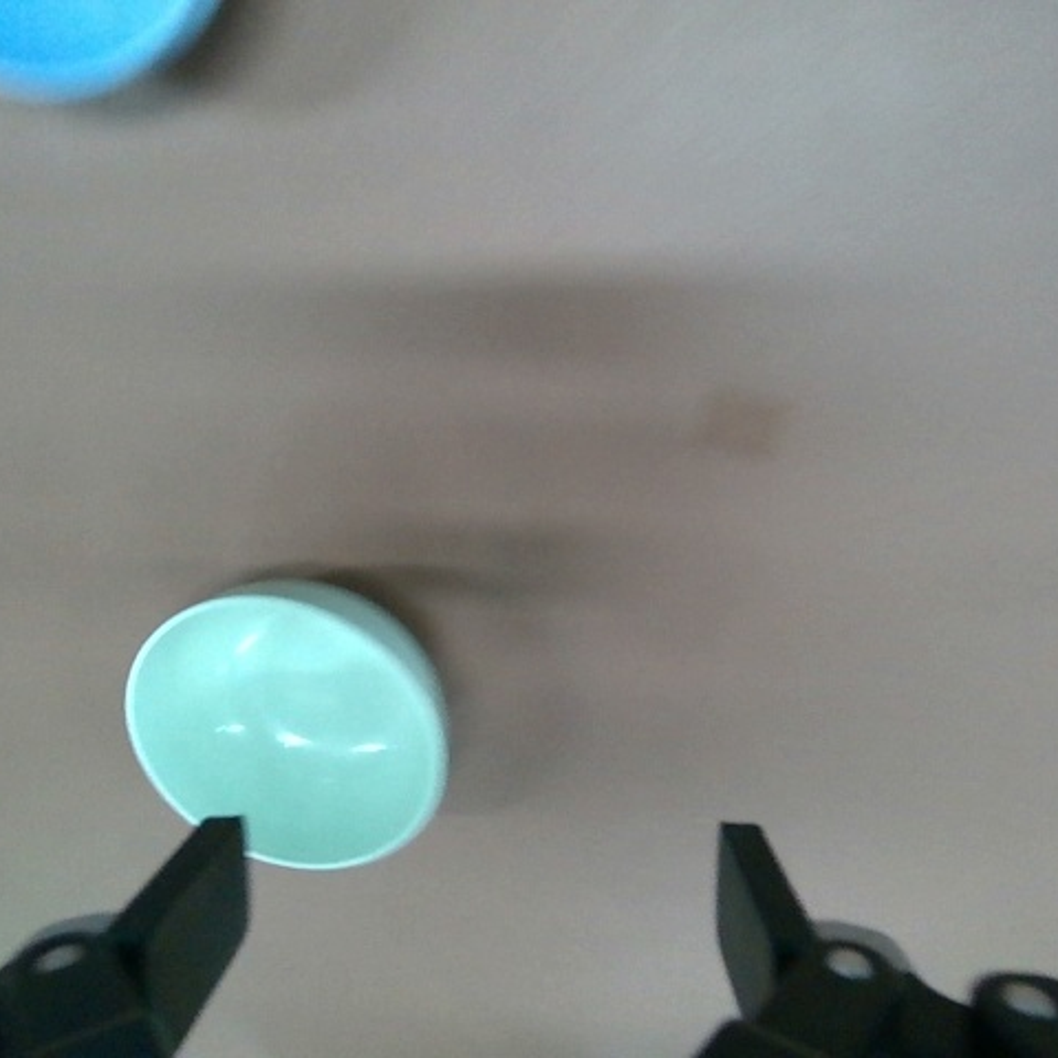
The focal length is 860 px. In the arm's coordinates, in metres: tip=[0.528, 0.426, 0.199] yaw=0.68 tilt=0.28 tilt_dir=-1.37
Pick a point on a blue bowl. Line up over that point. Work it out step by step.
Blue bowl: at (23, 49)
Spot straight below the gripper: (580, 503)
Error right in the picture ~ -0.187 m
Error up in the picture ~ 0.165 m
Picture right, in the arm's axes = (cos(yaw), sin(yaw)) = (cos(0.68), sin(0.68)) = (0.778, 0.629)
Picture up, in the arm's axes = (-sin(yaw), cos(yaw)) = (-0.629, 0.778)
Move = error right * picture right + error up * picture up = -0.187 * (0.778, 0.629) + 0.165 * (-0.629, 0.778) = (-0.249, 0.011) m
New position = tip + move = (0.528, 0.426) + (-0.249, 0.011) = (0.279, 0.437) m
Length of the move = sqrt((-0.249)**2 + 0.011**2) = 0.249 m
Lined up before moving (within 0.02 m)? 0.249 >= 0.02, so no
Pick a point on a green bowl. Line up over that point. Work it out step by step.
Green bowl: at (283, 704)
Spot straight below the gripper: (580, 503)
Error right in the picture ~ -0.132 m
Error up in the picture ~ -0.095 m
Picture right, in the arm's axes = (cos(yaw), sin(yaw)) = (cos(0.68), sin(0.68)) = (0.778, 0.629)
Picture up, in the arm's axes = (-sin(yaw), cos(yaw)) = (-0.629, 0.778)
Move = error right * picture right + error up * picture up = -0.132 * (0.778, 0.629) + (-0.095) * (-0.629, 0.778) = (-0.043, -0.157) m
New position = tip + move = (0.528, 0.426) + (-0.043, -0.157) = (0.485, 0.269) m
Length of the move = sqrt((-0.043)**2 + (-0.157)**2) = 0.163 m
Lined up before moving (within 0.02 m)? 0.163 >= 0.02, so no
